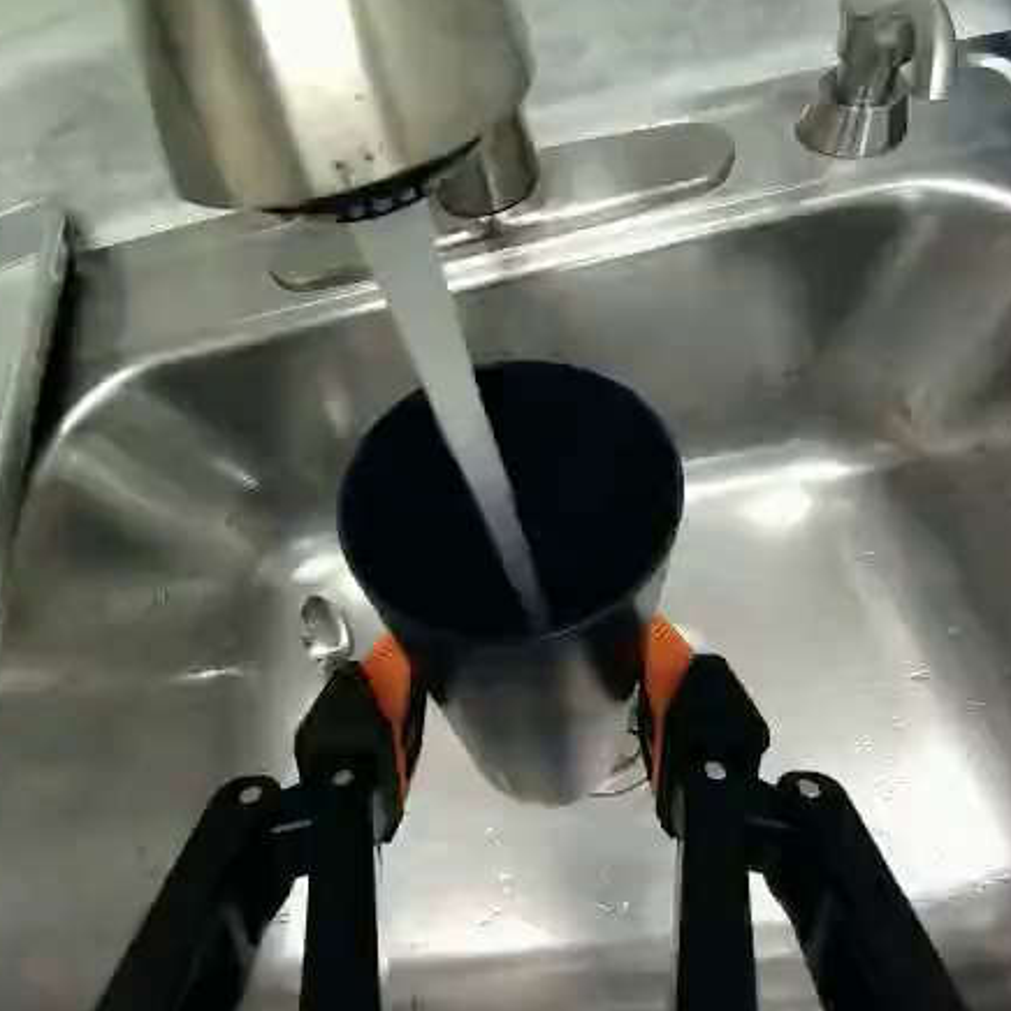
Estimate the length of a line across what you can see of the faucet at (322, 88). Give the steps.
Physical size ≈ 4.6 cm
Opposite edges: (149, 88), (527, 88)
Size in pixels = 527 - 149 = 378 px
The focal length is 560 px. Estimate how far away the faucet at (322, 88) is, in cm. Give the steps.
Distance from the camera = focal length × physical size / size in pixels = 560 × 4.6 / 378 = 6.8 cm
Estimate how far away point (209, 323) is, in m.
0.32
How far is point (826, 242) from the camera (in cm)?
29.5
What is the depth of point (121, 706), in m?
0.31
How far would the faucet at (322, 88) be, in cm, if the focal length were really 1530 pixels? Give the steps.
Distance from the camera = focal length × physical size / size in pixels = 1530 × 4.6 / 378 = 18.6 cm
